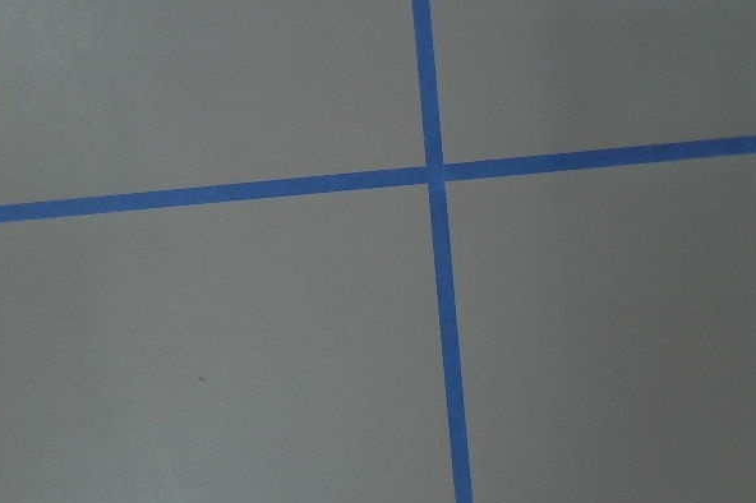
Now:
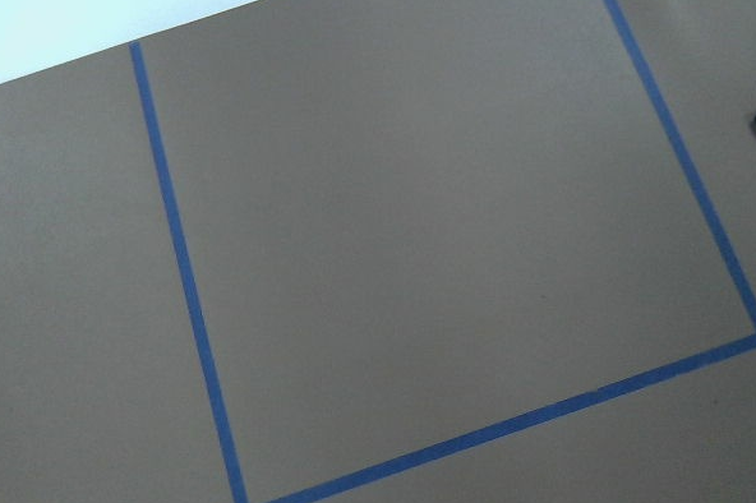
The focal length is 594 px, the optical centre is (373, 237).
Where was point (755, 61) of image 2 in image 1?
out of view
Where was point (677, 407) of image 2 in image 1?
out of view
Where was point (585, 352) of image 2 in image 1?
out of view
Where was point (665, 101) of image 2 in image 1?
out of view
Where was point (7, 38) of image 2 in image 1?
out of view
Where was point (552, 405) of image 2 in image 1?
out of view
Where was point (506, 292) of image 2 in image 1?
out of view
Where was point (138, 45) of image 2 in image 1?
out of view
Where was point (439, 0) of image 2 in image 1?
out of view
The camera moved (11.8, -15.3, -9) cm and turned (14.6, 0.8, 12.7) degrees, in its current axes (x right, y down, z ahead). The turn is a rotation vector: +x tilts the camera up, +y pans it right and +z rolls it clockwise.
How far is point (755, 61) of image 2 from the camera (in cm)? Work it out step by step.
Same point in image 1: out of view, so can't triangulate
Depth by eye ≈ 48.9 cm
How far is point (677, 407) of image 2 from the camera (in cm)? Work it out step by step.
Same point in image 1: out of view, so can't triangulate
Depth by eye ≈ 43.0 cm
